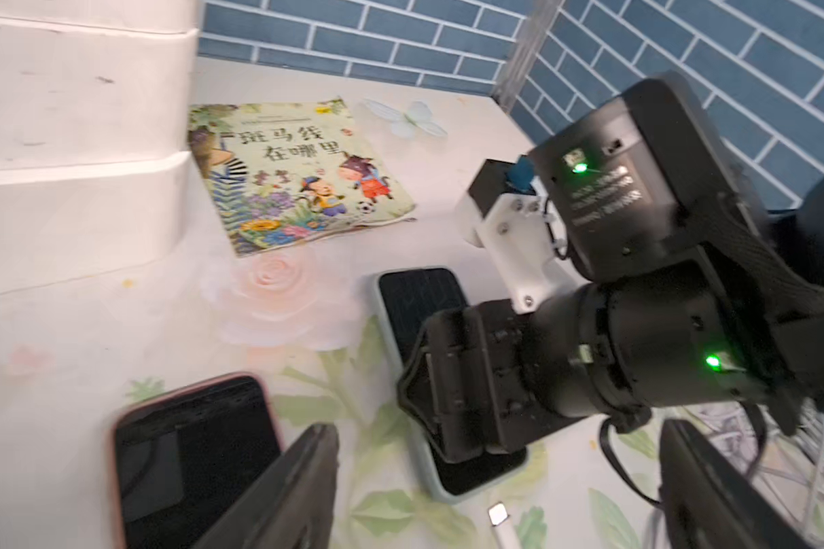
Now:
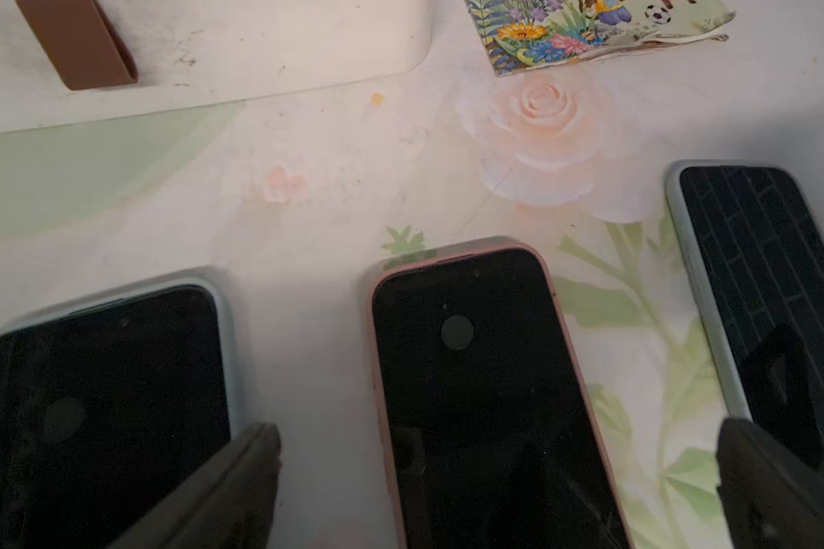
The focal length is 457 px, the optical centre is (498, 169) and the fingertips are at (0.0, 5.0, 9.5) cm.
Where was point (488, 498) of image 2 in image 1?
out of view
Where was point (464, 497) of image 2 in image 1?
out of view
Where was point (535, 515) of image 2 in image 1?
out of view
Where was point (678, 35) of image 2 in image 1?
[379, 220]
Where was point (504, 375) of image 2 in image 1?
[225, 470]
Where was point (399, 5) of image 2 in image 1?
[153, 214]
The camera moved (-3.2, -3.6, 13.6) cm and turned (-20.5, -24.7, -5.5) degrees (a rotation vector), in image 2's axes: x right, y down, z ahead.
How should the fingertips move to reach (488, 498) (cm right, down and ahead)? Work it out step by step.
Match in image 1: out of view, so can't triangulate
Depth by eye ≈ 15.0 cm
Right of the camera ≈ -0.3 cm
Down from the camera ≈ 10.1 cm
From the fingertips = (right, down, depth) - fingertips = (-0.3, 10.1, 15.0) - (0.0, 5.0, 9.5) = (-0.3, 5.1, 5.5) cm
Between the fingers? no
